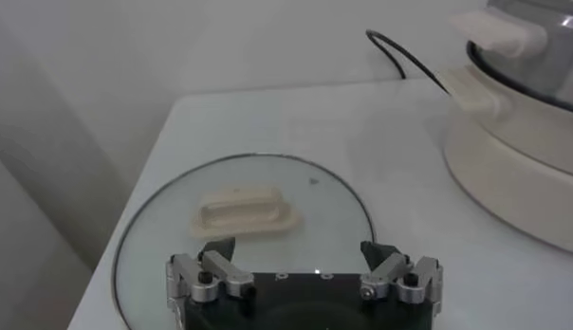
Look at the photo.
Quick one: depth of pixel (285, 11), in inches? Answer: 21.1 inches
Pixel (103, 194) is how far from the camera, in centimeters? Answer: 70.2 centimeters
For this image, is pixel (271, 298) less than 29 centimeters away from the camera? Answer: yes
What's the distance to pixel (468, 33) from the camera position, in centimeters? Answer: 28.3 centimeters
